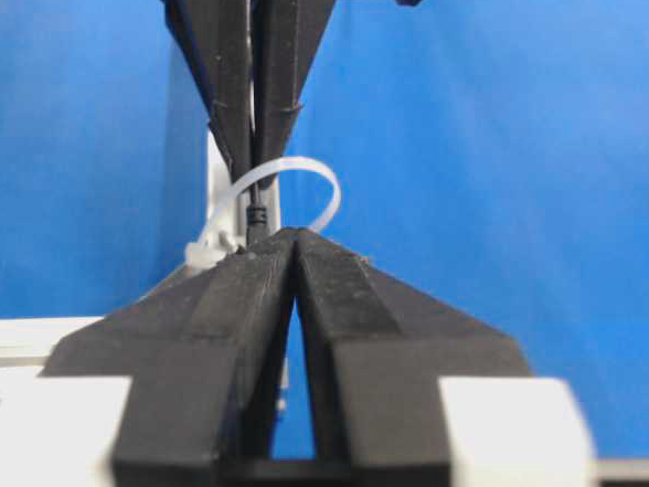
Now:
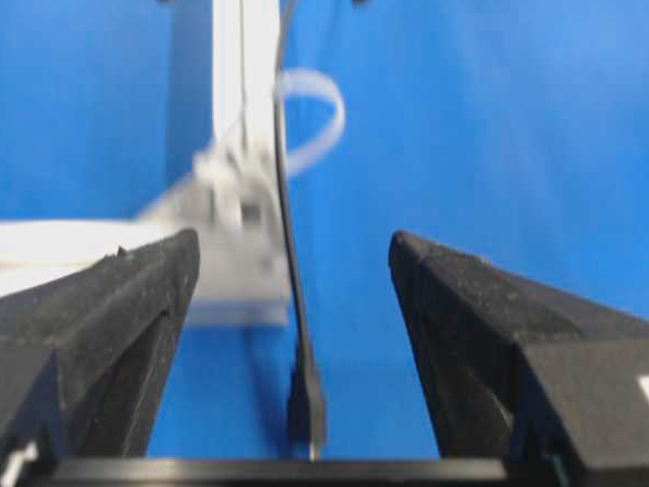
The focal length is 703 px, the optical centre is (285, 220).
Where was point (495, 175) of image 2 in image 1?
[502, 255]
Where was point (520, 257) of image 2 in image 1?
[534, 342]
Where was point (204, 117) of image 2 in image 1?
[199, 203]
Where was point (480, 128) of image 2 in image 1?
[484, 208]
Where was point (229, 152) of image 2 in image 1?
[221, 237]
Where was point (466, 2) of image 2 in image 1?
[463, 83]
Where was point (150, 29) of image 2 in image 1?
[145, 117]
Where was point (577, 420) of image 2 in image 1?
on the gripper
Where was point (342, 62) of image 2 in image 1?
[340, 145]
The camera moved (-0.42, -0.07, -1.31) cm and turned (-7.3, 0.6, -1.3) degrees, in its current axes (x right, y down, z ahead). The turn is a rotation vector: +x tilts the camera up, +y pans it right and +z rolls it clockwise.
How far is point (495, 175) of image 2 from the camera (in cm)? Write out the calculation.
Same point in image 1: (502, 255)
Lens distortion: small
With the camera's turn undone = (502, 255) rotated by (7.3, -0.6, 1.3) degrees = (494, 170)
Shift in y = 170 - 175 = -5 px, too small to triangulate
Estimated depth ~ 32.8 cm
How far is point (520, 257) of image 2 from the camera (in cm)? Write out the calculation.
Same point in image 1: (534, 342)
Lens distortion: small
With the camera's turn undone = (534, 342) rotated by (7.3, -0.6, 1.3) degrees = (520, 256)
Shift in y = 256 - 257 = -1 px, too small to triangulate
Estimated depth ~ 30.8 cm
